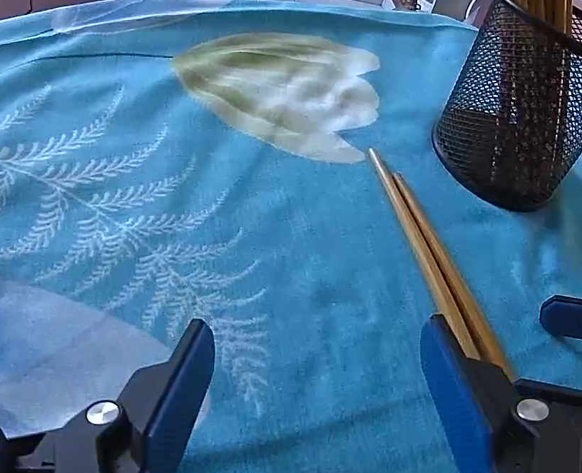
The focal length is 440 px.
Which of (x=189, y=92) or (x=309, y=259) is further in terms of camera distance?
(x=189, y=92)

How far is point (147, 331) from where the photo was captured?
0.468ft

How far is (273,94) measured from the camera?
236 millimetres

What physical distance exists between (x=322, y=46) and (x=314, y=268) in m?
0.18

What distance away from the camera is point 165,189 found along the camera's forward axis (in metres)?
0.18

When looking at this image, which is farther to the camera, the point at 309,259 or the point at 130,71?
the point at 130,71

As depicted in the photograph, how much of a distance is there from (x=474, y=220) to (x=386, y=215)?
0.156 feet

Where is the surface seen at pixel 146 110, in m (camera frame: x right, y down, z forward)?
(-0.074, -0.063, 0.210)

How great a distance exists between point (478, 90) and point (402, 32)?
151 millimetres

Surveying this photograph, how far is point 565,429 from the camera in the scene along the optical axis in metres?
0.07

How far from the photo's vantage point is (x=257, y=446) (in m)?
0.12

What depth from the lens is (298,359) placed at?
147mm

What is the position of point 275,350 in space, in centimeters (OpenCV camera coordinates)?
(-0.5, 3.9, 14.8)

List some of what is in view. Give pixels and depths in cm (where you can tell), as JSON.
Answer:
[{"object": "black mesh holder", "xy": [530, 109]}, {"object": "blue flowered tablecloth", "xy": [63, 195], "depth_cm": 17.0}]

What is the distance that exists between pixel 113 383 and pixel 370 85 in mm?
220

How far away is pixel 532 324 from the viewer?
169mm

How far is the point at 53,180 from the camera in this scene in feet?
0.57

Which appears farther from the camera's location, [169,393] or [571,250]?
[571,250]
